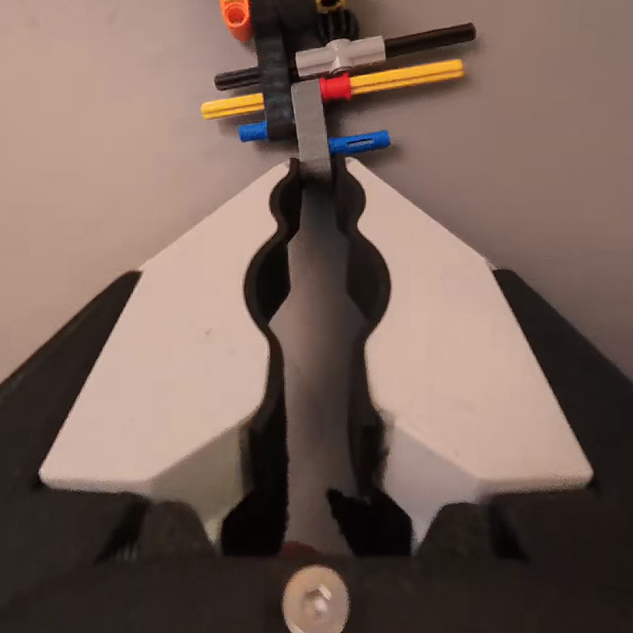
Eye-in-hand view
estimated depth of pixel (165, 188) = 15.6 cm
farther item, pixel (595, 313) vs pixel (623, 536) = pixel (595, 313)
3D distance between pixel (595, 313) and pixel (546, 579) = 10.8 cm
